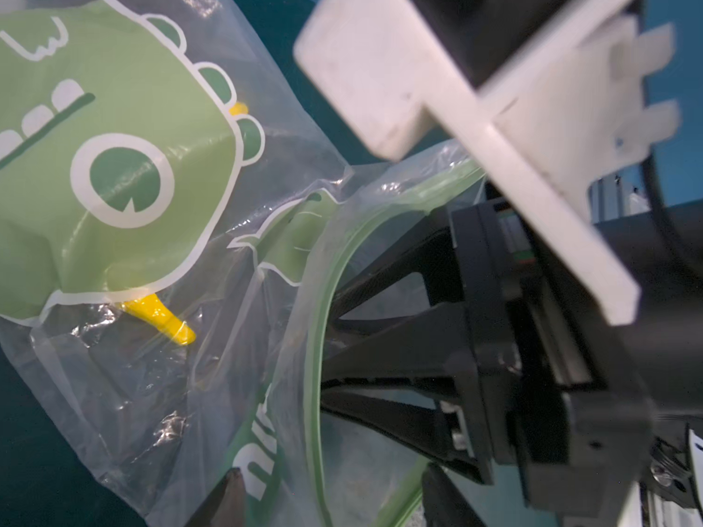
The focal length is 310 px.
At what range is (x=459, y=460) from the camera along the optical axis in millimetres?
116

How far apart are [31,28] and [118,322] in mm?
134

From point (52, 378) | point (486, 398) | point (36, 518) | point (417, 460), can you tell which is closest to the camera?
point (486, 398)

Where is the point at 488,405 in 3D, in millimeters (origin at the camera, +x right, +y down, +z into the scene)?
(39, 38, 90)

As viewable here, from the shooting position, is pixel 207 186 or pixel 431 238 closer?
pixel 431 238

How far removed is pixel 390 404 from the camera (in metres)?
0.126

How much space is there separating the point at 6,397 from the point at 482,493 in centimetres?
24.7

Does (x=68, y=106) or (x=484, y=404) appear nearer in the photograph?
(x=484, y=404)

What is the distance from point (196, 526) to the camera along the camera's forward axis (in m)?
0.064

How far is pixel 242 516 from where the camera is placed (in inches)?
3.23

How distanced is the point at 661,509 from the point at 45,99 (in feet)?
1.508

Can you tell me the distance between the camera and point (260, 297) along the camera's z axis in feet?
0.603

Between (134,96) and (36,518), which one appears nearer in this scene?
(36,518)

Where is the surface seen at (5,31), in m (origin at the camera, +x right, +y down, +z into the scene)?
(-0.156, -0.098, 0.137)

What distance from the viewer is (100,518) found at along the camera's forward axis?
12.2 cm

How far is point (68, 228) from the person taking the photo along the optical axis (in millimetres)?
131

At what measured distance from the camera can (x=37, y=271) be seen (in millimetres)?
128

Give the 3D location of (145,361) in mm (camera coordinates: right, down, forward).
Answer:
(-103, 46, 151)

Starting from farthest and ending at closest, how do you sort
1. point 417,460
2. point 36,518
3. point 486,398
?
1. point 417,460
2. point 36,518
3. point 486,398

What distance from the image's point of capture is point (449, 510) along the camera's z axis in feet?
0.233

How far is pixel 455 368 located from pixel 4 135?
0.195 m

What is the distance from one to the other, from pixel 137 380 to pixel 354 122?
0.157 meters

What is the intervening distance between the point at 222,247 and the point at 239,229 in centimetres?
1.7
